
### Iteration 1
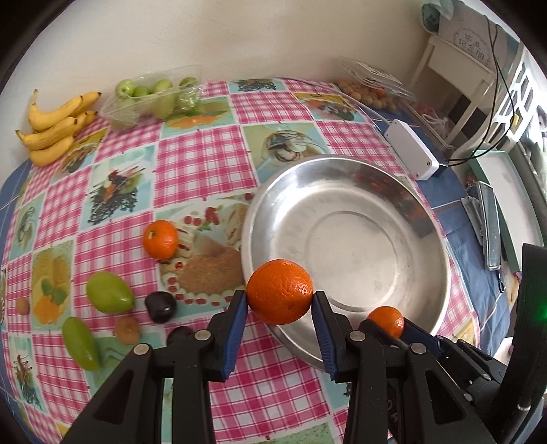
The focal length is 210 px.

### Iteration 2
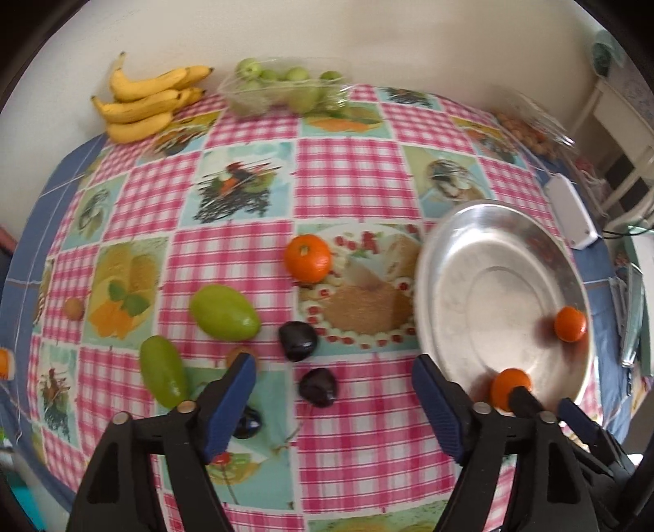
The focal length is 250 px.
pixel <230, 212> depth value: 220 mm.
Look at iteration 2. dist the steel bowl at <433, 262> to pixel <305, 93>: 258 mm.
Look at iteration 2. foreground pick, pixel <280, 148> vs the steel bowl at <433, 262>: The steel bowl at <433, 262>.
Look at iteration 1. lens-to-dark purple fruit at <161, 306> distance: 147 mm.
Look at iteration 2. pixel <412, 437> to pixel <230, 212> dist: 249 mm.
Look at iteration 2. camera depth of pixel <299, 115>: 279 mm.
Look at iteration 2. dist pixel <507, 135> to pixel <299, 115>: 373 mm.
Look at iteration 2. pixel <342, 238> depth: 214 mm.
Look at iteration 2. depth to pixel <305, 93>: 246 mm.
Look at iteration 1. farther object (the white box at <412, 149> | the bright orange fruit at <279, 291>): The white box.
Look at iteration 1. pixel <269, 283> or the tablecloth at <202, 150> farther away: The tablecloth at <202, 150>.
